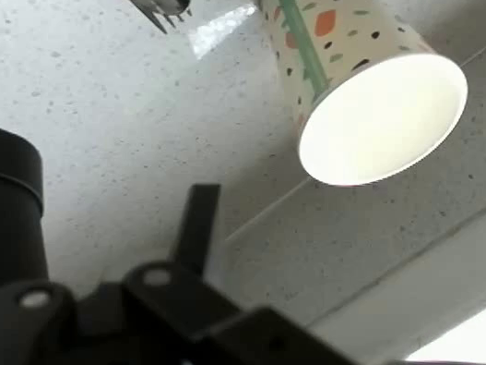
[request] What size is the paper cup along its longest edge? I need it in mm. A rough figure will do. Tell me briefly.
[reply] Best guess, 122 mm.
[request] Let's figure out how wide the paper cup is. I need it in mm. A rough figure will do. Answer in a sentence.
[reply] I'd say 70 mm.
